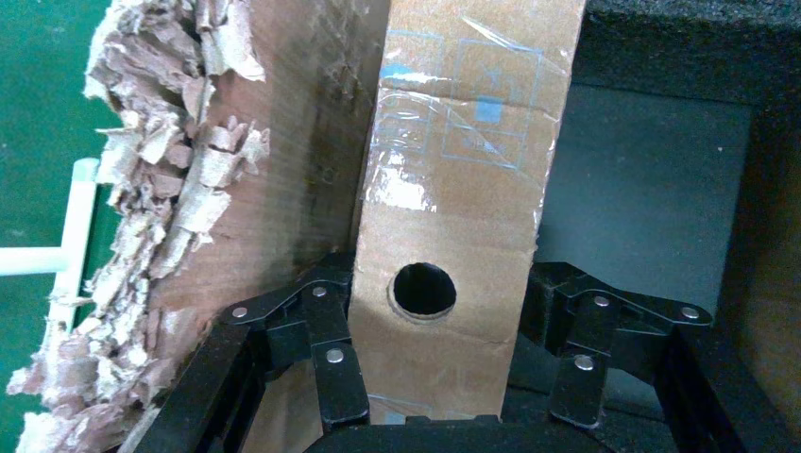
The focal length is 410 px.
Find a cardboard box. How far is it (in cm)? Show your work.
Pixel: (474, 84)
Edge pixels: (364, 193), (538, 221)
Span in pixels = √((538 − 364)² + (221 − 193)²) = 176 px
Physical span ≈ 5.3 cm
Depth = focal length × physical span / span in pixels = 410 × 5.3 / 176 = 12.3 cm
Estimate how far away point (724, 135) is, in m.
0.284
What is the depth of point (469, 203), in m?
0.123
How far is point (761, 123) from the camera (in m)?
0.276
